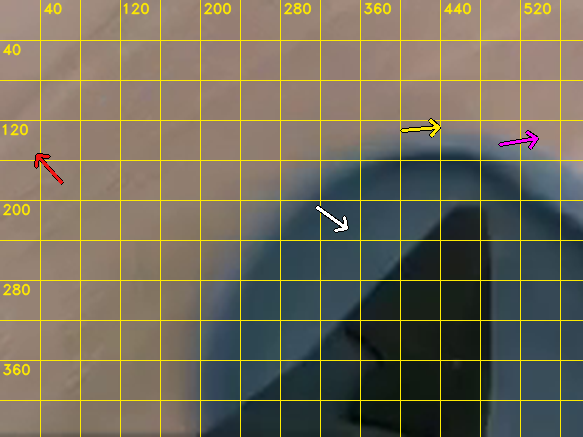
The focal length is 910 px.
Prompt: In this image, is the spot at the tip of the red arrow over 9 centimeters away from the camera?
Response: yes

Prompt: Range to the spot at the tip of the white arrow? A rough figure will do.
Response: 16 centimeters

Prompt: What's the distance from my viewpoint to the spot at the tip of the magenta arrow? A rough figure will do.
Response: 15 centimeters

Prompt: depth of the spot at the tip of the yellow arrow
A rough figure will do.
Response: 16 centimeters

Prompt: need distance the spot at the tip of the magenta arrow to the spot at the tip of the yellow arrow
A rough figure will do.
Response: 2 centimeters

